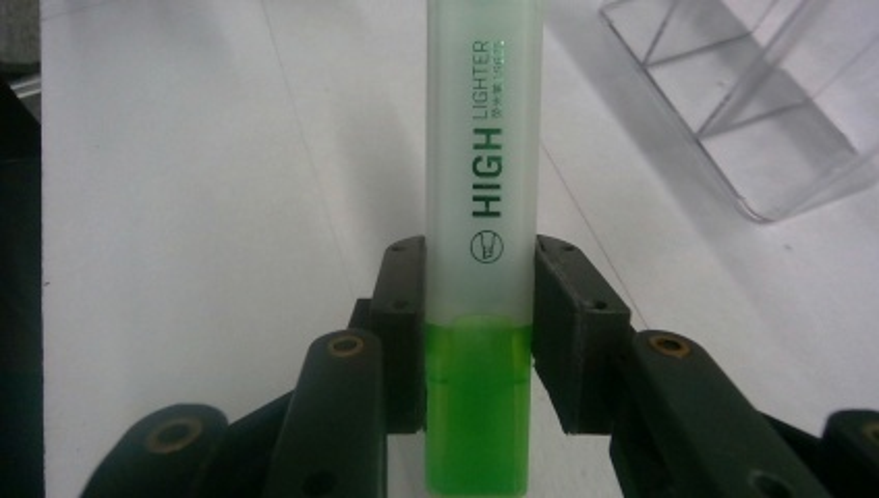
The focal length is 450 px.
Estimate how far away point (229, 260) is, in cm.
17.1
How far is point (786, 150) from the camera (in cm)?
17.9
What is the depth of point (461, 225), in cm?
8.2
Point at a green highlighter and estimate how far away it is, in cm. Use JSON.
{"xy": [484, 32], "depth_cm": 8.1}
